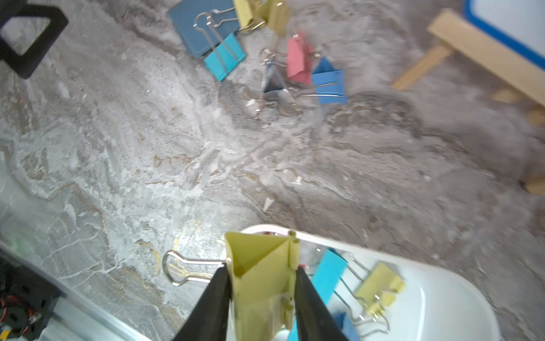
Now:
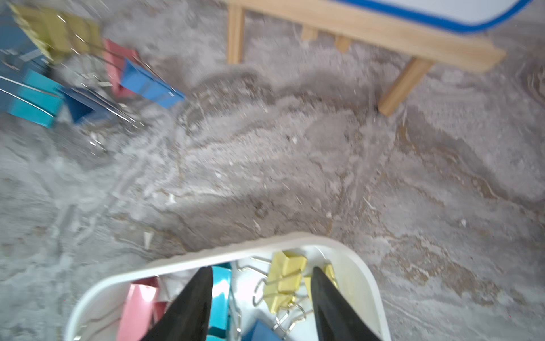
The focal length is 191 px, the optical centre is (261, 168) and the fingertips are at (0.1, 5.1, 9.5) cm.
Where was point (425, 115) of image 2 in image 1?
out of view
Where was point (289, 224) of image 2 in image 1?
[395, 247]
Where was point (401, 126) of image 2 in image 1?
[541, 210]
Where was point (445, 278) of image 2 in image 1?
out of view
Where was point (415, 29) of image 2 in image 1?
out of view
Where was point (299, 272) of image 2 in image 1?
[396, 292]
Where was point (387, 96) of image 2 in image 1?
[540, 177]
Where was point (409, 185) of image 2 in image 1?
[527, 267]
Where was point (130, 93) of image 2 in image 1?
[307, 82]
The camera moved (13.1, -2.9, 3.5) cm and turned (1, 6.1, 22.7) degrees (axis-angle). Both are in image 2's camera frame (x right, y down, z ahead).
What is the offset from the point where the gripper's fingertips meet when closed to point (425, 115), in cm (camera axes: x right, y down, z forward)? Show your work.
In image 1: out of view, so can't triangulate
Depth ≈ 21.9 cm
Right of the camera ≈ 18.9 cm
Down from the camera ≈ -5.6 cm
From the fingertips = (right, down, depth) - fingertips = (18.9, -5.6, 21.9) - (0.1, 5.1, 9.5) = (18.8, -10.7, 12.4) cm
Between the fingers? no
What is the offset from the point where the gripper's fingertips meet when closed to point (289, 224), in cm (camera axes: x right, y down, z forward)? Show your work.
In image 1: (395, 247)
Lens distortion: small
Corrected for the turn = (395, 247) rotated by (-1, -6.1, -22.7) degrees = (386, 195)
Parallax in x = 386 - 289 = 97 px
Pixels from centre = 386 - 261 = 125 px
Depth = (focal length * move right - pixels from centre * move ahead) / parallax = (191 * 13.1 - 125 * 3.5) / 97 = (2502.1 - 437.5) / 97 = 2064.6 / 97 = 21.3 cm
Right of the camera ≈ 3.2 cm
Down from the camera ≈ 5.8 cm
From the fingertips = (right, down, depth) - fingertips = (3.2, 5.8, 21.3) - (0.1, 5.1, 9.5) = (3.1, 0.7, 11.8) cm
Between the fingers? no
